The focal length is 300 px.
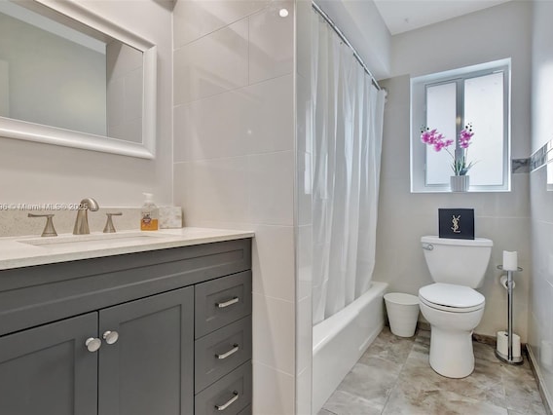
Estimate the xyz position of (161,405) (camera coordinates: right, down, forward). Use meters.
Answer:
(-0.37, 0.63, 0.95)

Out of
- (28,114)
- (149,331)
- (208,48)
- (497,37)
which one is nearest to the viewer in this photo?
(149,331)

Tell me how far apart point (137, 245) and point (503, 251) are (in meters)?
2.23

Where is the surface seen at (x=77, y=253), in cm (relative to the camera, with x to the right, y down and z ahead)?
(-49, 11, 75)

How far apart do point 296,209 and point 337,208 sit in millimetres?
766

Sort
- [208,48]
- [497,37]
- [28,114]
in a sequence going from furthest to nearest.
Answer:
1. [497,37]
2. [208,48]
3. [28,114]

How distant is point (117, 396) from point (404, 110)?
8.59 ft

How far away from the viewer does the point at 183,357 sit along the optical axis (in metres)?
1.02

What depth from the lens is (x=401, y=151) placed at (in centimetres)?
253

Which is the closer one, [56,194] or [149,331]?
[149,331]

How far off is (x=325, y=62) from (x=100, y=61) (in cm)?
112

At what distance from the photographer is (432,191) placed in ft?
7.91

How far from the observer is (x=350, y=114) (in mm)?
1988

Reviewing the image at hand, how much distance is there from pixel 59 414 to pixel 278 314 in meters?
0.74

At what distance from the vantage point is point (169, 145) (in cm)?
160

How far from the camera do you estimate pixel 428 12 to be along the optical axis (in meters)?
2.24

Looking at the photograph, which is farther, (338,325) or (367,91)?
(367,91)

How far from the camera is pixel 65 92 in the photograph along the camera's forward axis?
4.01 feet

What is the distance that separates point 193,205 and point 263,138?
20.7 inches

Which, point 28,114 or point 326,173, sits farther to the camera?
point 326,173

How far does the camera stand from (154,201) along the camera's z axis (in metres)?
1.53

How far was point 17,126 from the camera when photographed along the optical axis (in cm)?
108

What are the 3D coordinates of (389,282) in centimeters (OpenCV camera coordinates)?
(96, 64, 255)
